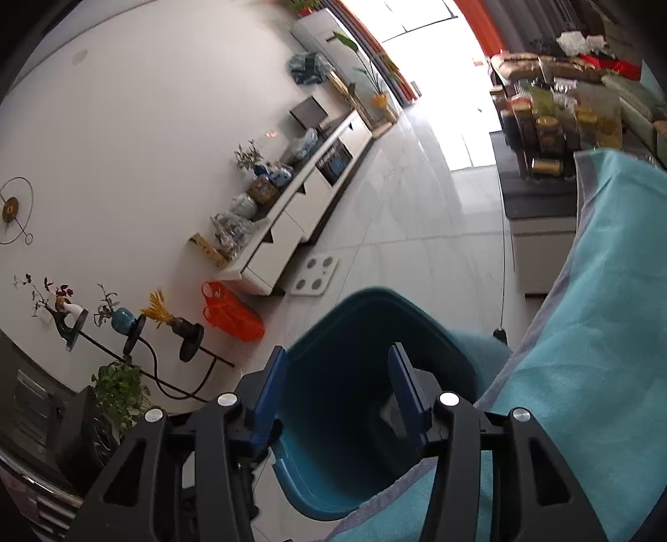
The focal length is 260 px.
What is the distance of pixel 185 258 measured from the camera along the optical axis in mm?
1407

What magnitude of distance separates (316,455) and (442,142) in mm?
2173

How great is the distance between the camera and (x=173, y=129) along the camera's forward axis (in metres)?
1.234

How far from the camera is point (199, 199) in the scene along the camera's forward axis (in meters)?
1.456

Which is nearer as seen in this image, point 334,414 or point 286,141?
point 334,414

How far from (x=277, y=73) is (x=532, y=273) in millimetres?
2695

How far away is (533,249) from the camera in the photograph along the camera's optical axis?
1.766ft

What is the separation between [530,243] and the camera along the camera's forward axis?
53.0cm

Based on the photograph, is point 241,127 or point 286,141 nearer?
point 241,127

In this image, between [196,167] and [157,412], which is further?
[196,167]

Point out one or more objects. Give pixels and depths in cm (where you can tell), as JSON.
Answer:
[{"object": "bin", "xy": [318, 479], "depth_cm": 19.8}, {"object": "teal blanket", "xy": [604, 333]}, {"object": "pale scrap", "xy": [392, 412]}]

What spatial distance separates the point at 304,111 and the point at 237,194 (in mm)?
1145

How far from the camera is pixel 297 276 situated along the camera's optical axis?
1655 mm

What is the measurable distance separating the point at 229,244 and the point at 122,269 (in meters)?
0.704

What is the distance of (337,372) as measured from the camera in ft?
1.052

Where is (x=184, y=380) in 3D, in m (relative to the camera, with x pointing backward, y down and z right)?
(-1.380, 0.599, -0.984)

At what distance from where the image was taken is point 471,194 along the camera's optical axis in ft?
3.993

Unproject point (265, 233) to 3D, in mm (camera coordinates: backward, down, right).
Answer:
(-1476, -332, -422)
